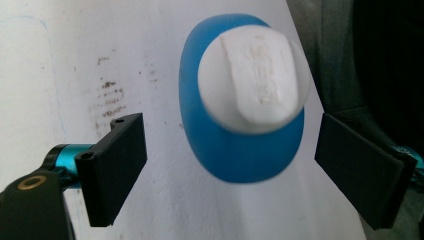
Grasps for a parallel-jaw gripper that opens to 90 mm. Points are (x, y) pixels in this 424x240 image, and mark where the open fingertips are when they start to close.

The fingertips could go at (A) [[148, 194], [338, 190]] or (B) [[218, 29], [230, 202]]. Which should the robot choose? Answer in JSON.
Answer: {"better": "B", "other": "slips"}

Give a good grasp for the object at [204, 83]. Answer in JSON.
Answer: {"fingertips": [[159, 58], [318, 158]]}

